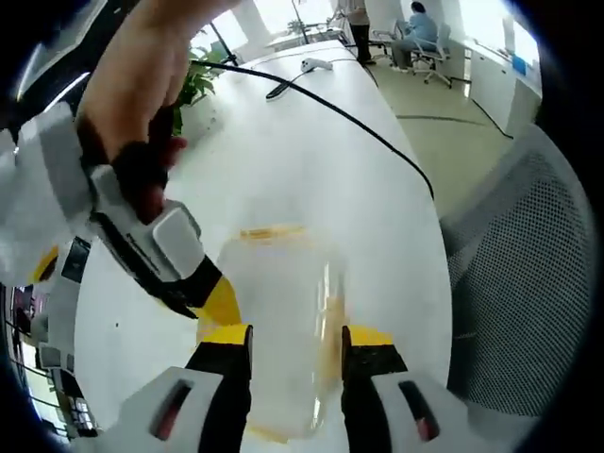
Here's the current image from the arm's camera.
What's the distance from my viewpoint to the white round bench @ (311, 160)?
a) 5.8 in b) 8.4 in c) 12.2 in
Answer: c
Work out how much farther pixel (400, 103) lies from the camera than pixel (412, 232) does.
a) 50.3 in b) 25.4 in
Answer: a
distance camera pixel (397, 159)
a) 5.6 in b) 10.4 in
Answer: b
Along the optical axis, what's the offset from pixel (218, 222) to pixel (425, 106)?
a) 73.2 in b) 25.2 in c) 42.9 in d) 14.7 in
Answer: c
What's the depth to pixel (359, 192)?
a) 48.2 in b) 22.0 in c) 10.1 in
Answer: c
Kindly provide the distance between pixel (359, 192) and the white round bench @ (311, 160).
a) 4.0 in b) 7.6 in
Answer: a
How much is the distance from pixel (400, 103) to pixel (370, 267)?
a) 81.4 in b) 30.4 in c) 133.2 in d) 49.7 in
Answer: a
Guess how far pixel (370, 267) is from the lens.
a) 8.1 in b) 17.6 in
Answer: a
